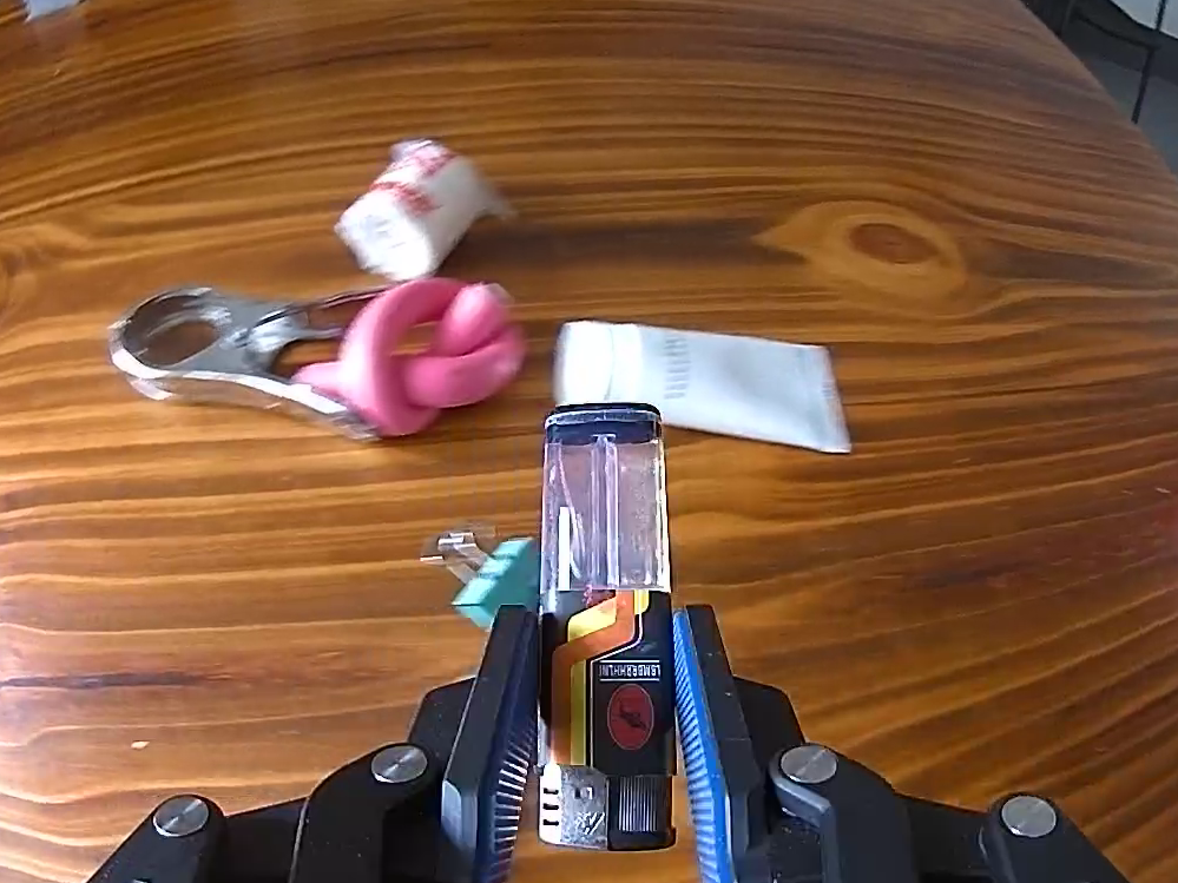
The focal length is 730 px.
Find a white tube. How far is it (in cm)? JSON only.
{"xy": [747, 388], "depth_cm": 24.0}
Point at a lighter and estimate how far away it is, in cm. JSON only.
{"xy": [609, 733], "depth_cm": 11.3}
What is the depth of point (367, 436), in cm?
22.5
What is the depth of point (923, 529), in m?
0.239
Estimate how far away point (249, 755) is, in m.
0.179
